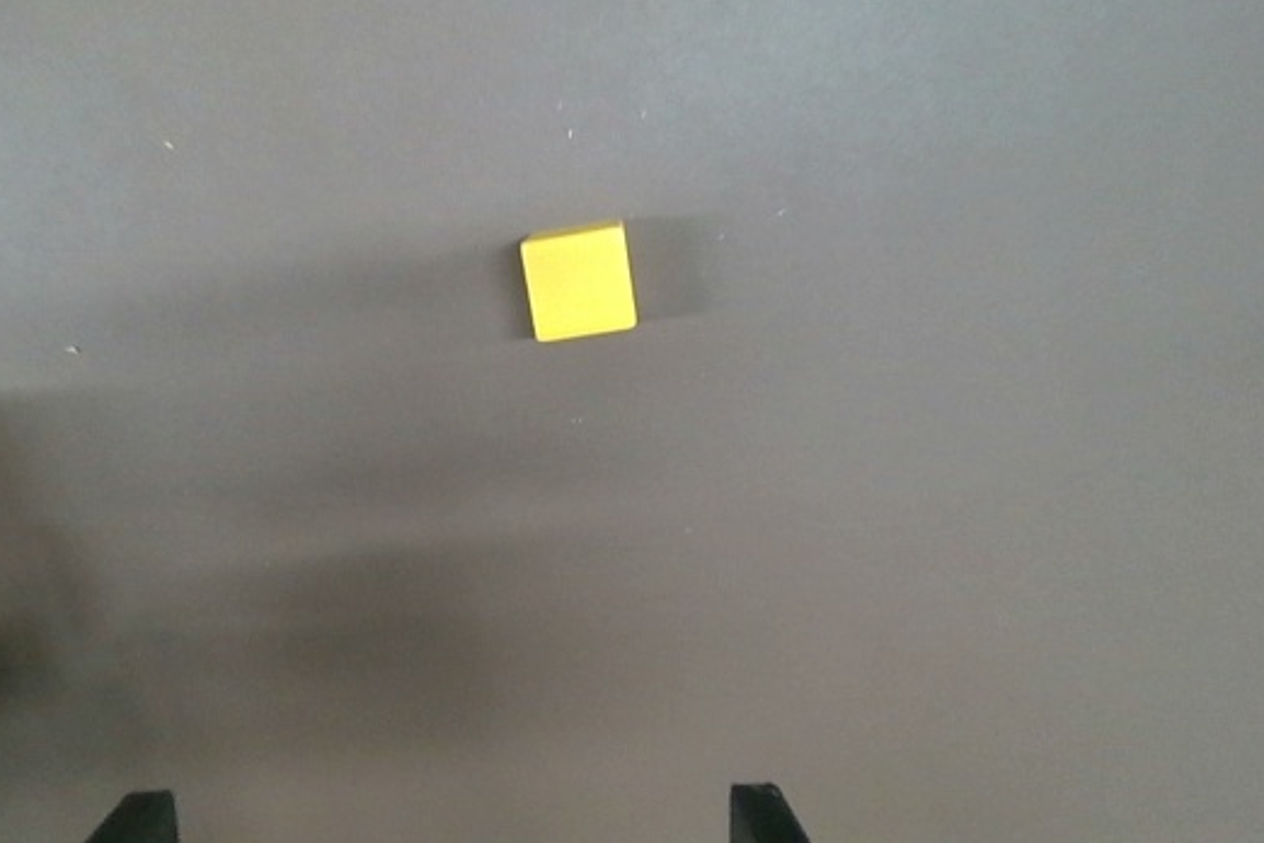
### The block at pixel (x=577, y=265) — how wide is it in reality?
about 0.050 m

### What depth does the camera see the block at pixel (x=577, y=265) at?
about 0.457 m

